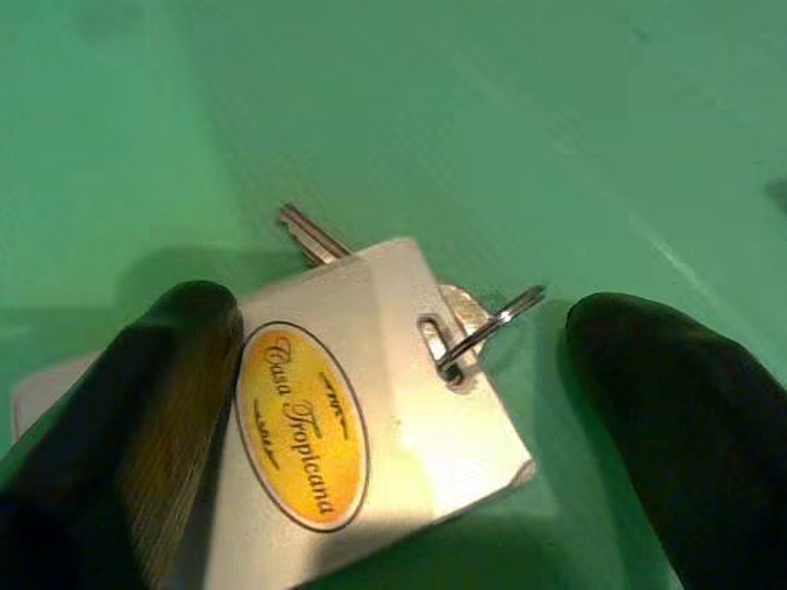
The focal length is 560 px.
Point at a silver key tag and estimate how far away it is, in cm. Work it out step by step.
Location: (354, 450)
Endpoints: (253, 297), (371, 551)
Size in pixels = √((371 - 253)² + (551 - 297)²) = 280 px
True size ≈ 4.7 cm
Depth = focal length × true size / size in pixels = 560 × 4.7 / 280 = 9.4 cm
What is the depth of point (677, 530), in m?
0.073
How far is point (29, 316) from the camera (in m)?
0.115
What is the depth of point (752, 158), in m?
0.125
